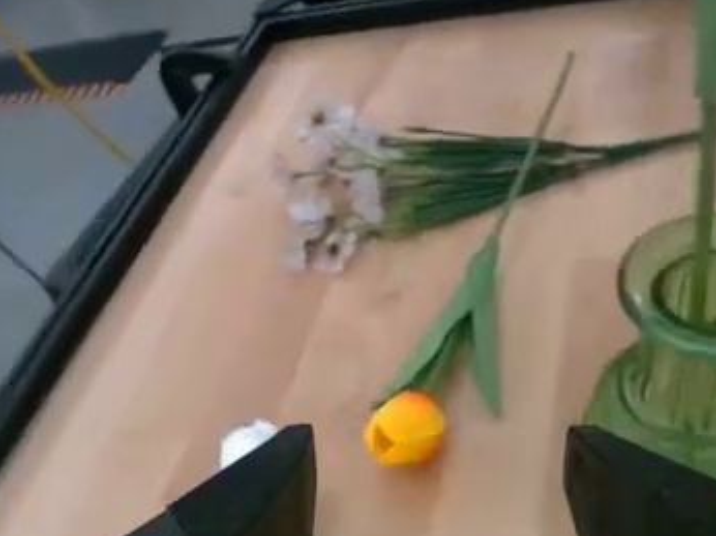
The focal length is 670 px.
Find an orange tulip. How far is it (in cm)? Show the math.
Pixel: (404, 427)
Edge pixels: (404, 390), (404, 466)
Span in the image = 466 - 390 = 76 px
True span ~ 3.4 cm
Depth = focal length * true span / span in the image = 670 * 3.4 / 76 = 30.0 cm
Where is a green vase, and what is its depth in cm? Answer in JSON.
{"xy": [708, 354], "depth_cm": 17.1}
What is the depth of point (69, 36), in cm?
312.4
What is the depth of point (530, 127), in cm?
45.2
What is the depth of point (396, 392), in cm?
33.9
